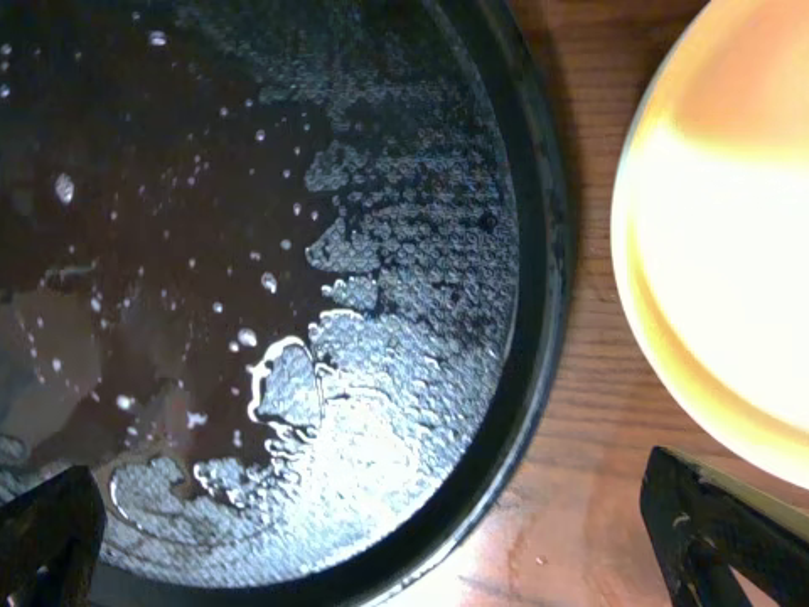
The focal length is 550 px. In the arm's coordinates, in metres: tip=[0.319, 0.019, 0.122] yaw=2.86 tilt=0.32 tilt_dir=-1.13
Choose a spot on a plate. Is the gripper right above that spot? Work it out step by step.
Plate: at (782, 236)
Where the gripper would land: (427, 329)
Gap right in the image ≈ 0.119 m
Gap up in the image ≈ 0.040 m
Image right, in the arm's axes = (cos(yaw), sin(yaw)) = (cos(2.86), sin(2.86)) = (-0.961, 0.278)
Image up, in the arm's axes = (-sin(yaw), cos(yaw)) = (-0.278, -0.961)
Move = gap right × image right + gap up × image up = 0.119 × (-0.961, 0.278) + 0.040 × (-0.278, -0.961) = (-0.125, -0.005) m
Goal = tip + move = (0.319, 0.019) + (-0.125, -0.005) = (0.194, 0.014) m
Distance to move = √((-0.125)² + (-0.005)²) = 0.125 m
Lined up (within 0.02 m)? 0.125 ≥ 0.02, so no
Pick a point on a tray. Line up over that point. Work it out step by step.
Tray: at (159, 220)
Where the gripper would land: (427, 329)
Gap right in the image ≈ -0.117 m
Gap up in the image ≈ 0.042 m
Image right, in the arm's axes = (cos(yaw), sin(yaw)) = (cos(2.86), sin(2.86)) = (-0.961, 0.278)
Image up, in the arm's axes = (-sin(yaw), cos(yaw)) = (-0.278, -0.961)
Move = gap right × image right + gap up × image up = -0.117 × (-0.961, 0.278) + 0.042 × (-0.278, -0.961) = (0.101, -0.073) m
Goal = tip + move = (0.319, 0.019) + (0.101, -0.073) = (0.420, -0.054) m
Distance to move = √(0.101² + (-0.073)²) = 0.125 m
Already lined up (within 0.02 m)? 0.125 ≥ 0.02, so no
